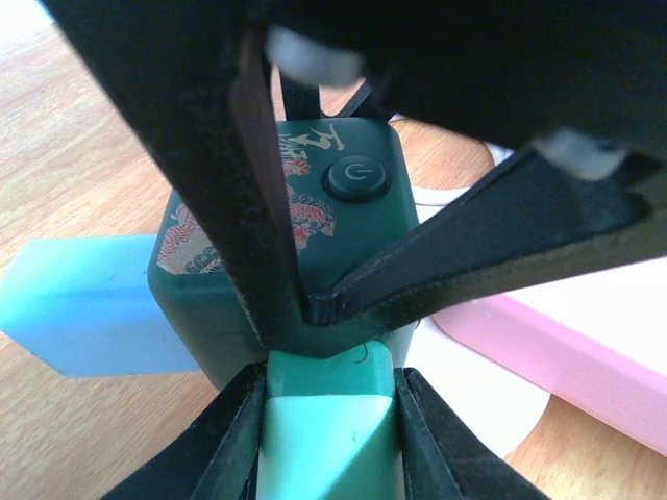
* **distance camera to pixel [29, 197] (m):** 0.224
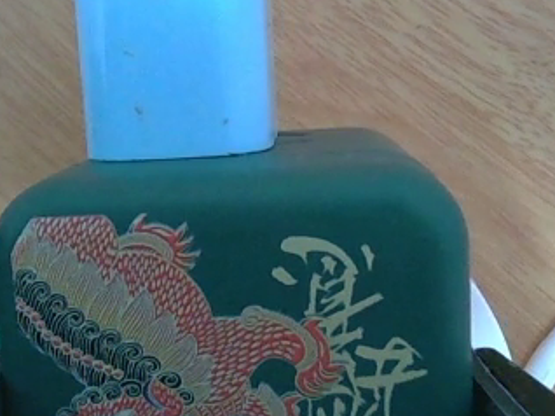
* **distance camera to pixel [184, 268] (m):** 0.077
